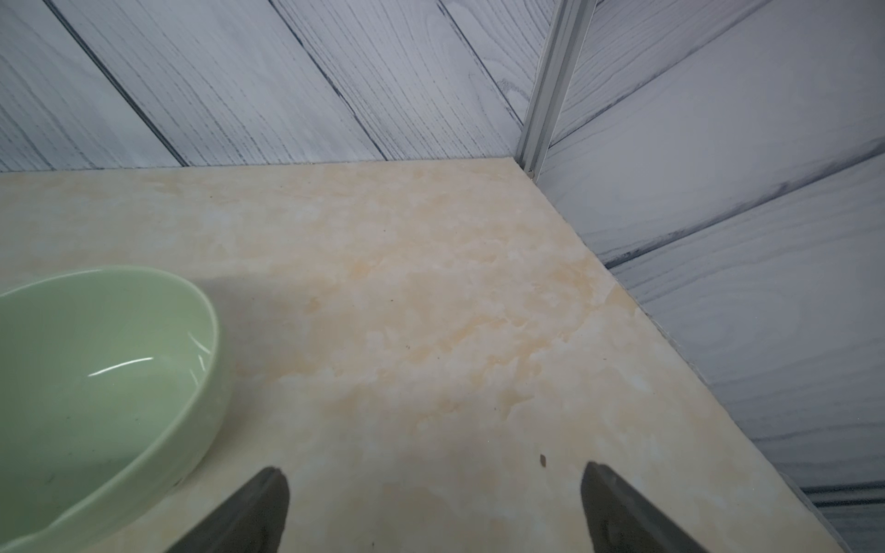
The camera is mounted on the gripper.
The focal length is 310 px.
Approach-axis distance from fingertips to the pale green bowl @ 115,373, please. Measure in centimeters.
6 centimeters.
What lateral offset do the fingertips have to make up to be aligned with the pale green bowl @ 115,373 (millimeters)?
164 millimeters left.
